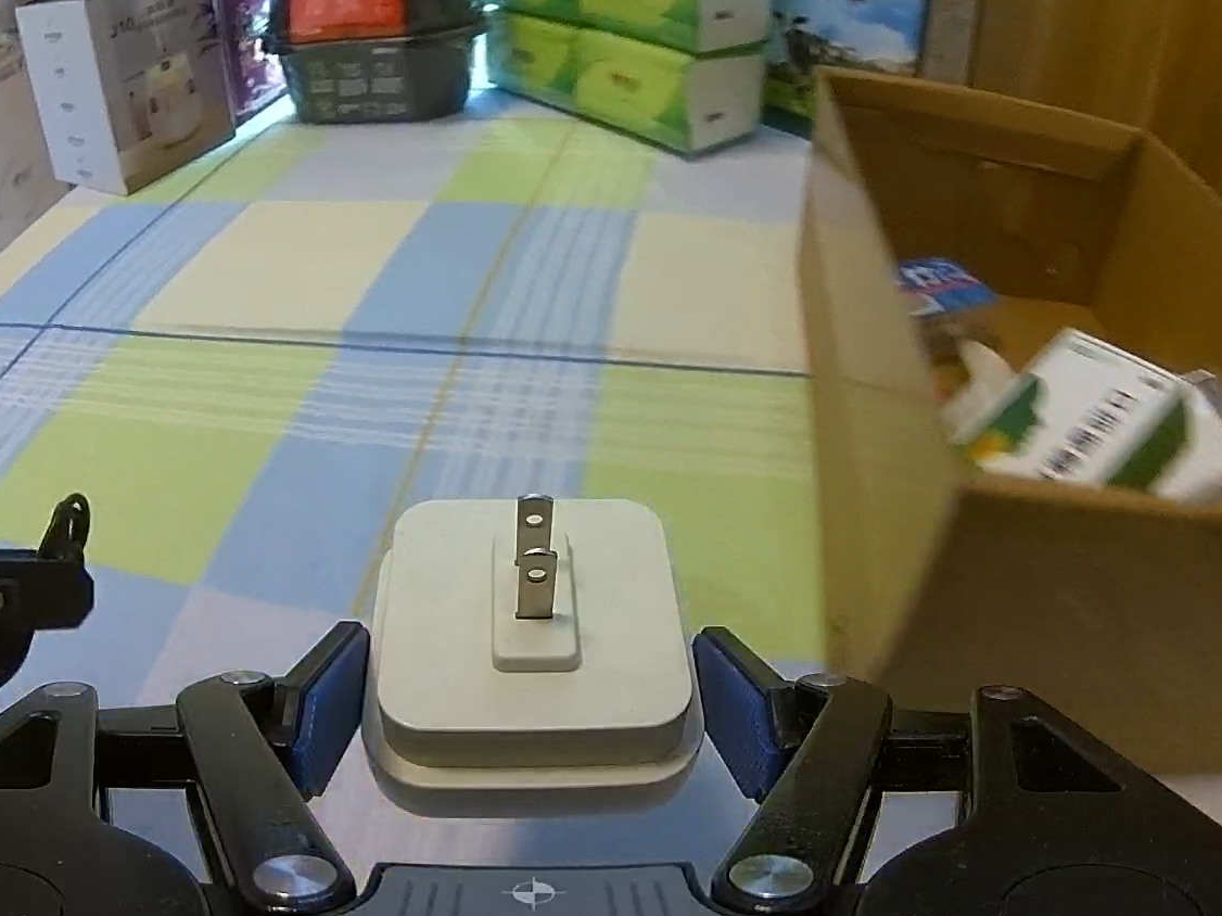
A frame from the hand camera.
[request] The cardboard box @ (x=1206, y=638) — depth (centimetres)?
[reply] 16.2 centimetres
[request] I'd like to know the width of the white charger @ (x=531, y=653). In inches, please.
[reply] 2.0 inches
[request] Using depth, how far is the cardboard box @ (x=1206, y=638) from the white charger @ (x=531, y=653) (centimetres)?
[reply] 19.1 centimetres
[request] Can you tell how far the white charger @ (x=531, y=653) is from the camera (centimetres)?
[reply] 12.4 centimetres
